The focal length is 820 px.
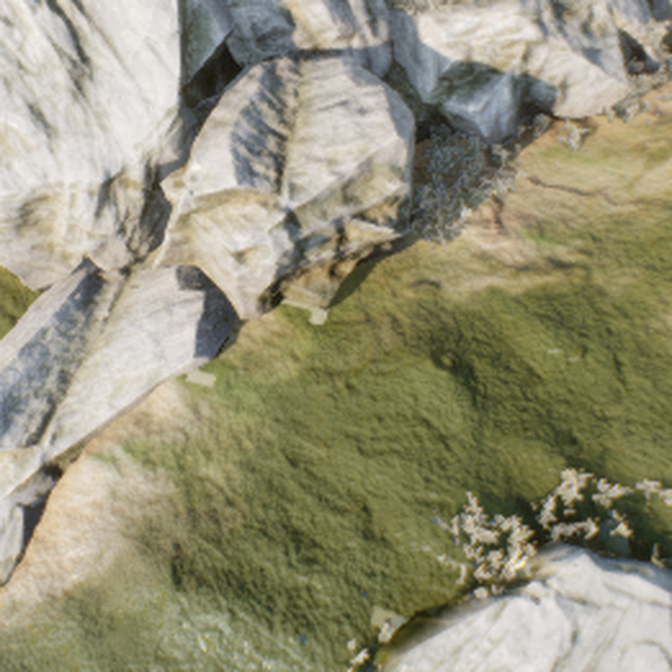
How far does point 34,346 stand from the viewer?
11.9m

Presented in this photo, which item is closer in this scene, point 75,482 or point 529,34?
point 75,482

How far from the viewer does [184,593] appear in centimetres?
1046

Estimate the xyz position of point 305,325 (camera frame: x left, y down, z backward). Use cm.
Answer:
(52, -22, -1233)

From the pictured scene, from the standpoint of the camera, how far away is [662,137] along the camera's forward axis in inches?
528

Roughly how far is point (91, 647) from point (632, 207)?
9463 millimetres

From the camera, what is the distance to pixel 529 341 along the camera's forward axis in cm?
1195

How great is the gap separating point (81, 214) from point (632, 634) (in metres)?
8.32

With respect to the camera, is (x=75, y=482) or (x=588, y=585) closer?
(x=588, y=585)

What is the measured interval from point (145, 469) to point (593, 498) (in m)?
5.54

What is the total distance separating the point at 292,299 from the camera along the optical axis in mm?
12538

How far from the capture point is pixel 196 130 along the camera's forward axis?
1188cm

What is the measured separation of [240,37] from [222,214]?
3.35m

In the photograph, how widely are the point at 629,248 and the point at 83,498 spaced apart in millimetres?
8353

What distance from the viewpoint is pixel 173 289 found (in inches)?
490

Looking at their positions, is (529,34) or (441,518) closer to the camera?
(441,518)

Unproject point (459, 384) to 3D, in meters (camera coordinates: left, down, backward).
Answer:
(-1.50, 0.53, -11.55)

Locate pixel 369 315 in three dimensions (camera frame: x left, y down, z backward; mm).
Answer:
(-401, -381, -12399)

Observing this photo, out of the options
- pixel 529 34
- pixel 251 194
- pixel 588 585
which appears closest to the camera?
pixel 588 585

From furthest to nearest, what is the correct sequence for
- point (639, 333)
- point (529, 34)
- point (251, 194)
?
1. point (529, 34)
2. point (639, 333)
3. point (251, 194)

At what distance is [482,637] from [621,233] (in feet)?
19.6

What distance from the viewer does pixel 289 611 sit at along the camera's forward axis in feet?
33.8

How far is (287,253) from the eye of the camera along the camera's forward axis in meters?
11.2
